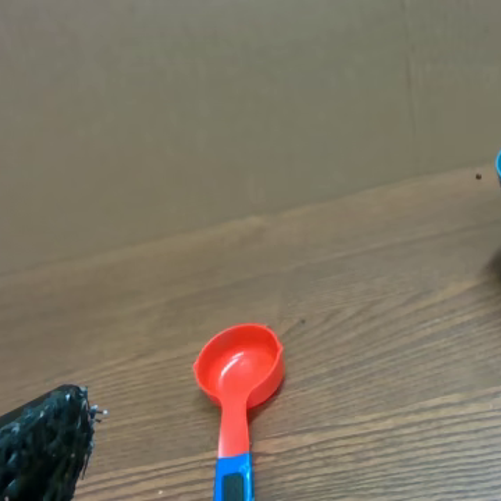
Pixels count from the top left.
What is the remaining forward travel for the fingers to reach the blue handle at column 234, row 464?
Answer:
11.2 centimeters
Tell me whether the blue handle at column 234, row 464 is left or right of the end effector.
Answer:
left
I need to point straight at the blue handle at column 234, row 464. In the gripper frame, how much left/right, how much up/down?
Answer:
4.5 centimeters left, then 15.6 centimeters down
